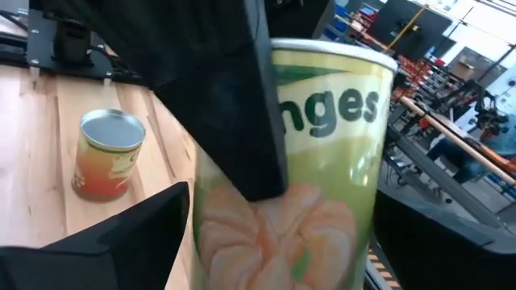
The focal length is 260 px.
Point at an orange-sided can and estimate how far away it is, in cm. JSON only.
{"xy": [111, 137], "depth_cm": 28.6}
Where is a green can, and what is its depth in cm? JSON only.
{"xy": [284, 242], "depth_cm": 7.4}
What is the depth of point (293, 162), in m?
0.072
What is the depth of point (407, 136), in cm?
280.2
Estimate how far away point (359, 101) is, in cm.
7.2
